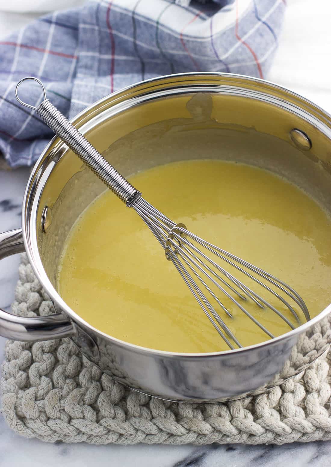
**From where this photo was taken, how far away is the metal whisk at (181, 240), in millimetres?**
484 millimetres

**Can you tell how far the spot at (70, 96) is from the camera, in millimetres?**
614 millimetres

**which of the spot at (188, 24) and the spot at (239, 307) does the camera see from farther away**
the spot at (188, 24)

**Can you tell how far the spot at (162, 361) is from the camera, in millimetres?**
405 millimetres

